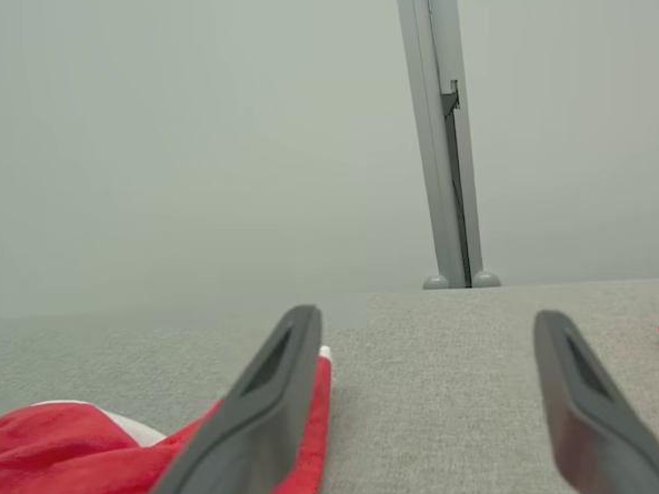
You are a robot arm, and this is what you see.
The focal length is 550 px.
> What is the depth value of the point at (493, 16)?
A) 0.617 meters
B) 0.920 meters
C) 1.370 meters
A
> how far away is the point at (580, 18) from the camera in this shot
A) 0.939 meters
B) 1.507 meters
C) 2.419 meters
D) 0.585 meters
D
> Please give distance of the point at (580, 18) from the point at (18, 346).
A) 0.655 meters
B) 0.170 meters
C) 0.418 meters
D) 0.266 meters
A
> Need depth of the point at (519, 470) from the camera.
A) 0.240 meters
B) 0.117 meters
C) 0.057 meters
A
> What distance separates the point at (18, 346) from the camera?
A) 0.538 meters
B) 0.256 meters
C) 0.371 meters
A
